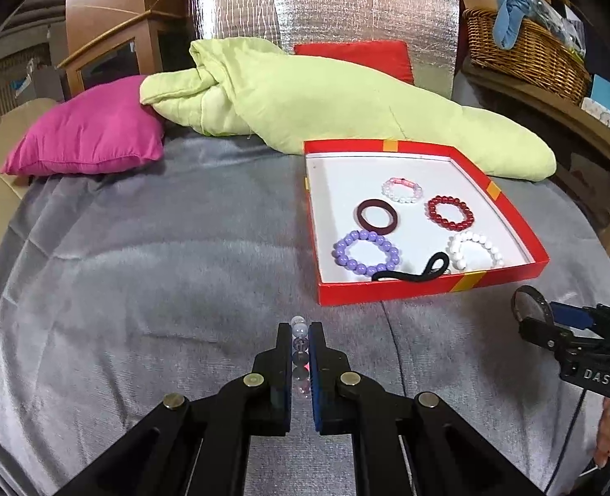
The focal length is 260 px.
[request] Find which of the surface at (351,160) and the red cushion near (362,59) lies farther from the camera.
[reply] The red cushion near (362,59)
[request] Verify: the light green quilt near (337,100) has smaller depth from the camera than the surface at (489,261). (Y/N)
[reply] N
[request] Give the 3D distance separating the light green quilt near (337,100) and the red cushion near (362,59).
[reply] 56 cm
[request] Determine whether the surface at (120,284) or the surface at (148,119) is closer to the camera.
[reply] The surface at (120,284)
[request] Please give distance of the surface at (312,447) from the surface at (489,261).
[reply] 24 cm
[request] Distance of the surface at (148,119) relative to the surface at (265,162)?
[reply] 24 cm
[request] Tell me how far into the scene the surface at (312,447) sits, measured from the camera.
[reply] 12 cm
